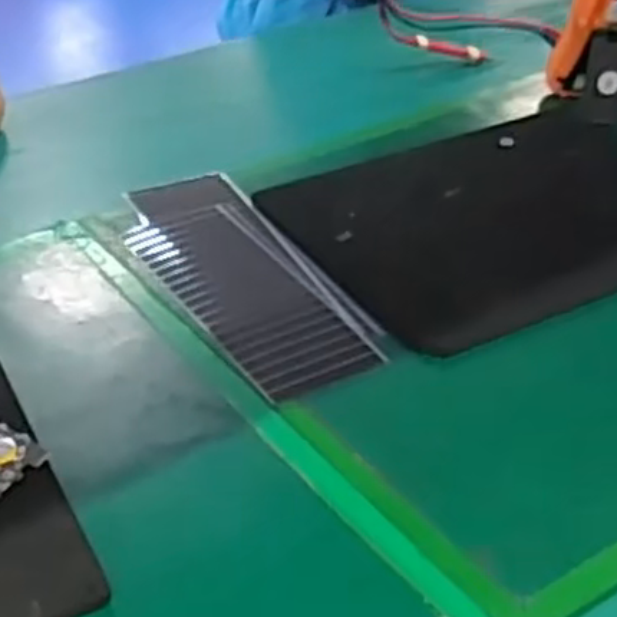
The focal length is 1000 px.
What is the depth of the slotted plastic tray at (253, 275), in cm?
77.3
